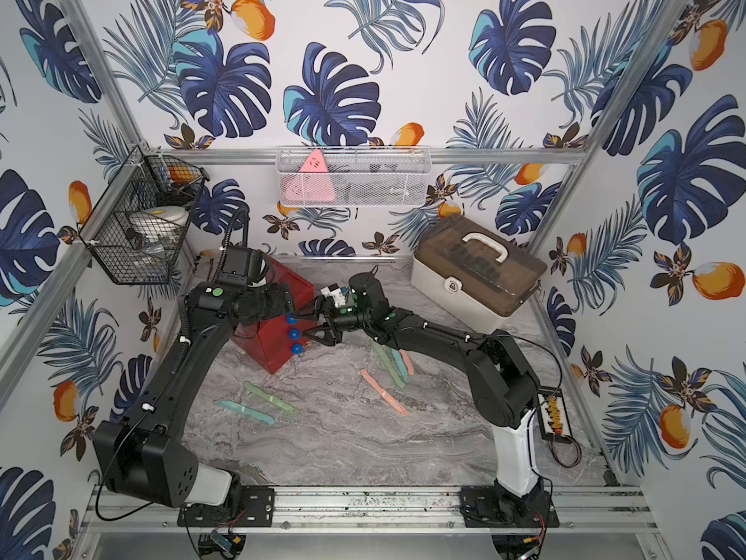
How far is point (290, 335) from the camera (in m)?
0.901
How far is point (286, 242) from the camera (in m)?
1.229
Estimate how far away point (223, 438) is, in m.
0.857
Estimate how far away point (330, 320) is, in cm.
77.4
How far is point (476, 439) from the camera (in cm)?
85.6
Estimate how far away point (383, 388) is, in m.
0.937
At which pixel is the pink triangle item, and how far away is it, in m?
(313, 187), 0.894 m
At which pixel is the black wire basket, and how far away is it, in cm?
(136, 233), 83.8 cm
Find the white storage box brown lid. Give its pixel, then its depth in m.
(459, 258), 0.946 m
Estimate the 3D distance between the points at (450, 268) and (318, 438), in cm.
57.4
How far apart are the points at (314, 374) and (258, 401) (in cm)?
16.2
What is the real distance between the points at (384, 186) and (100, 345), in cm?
81.5
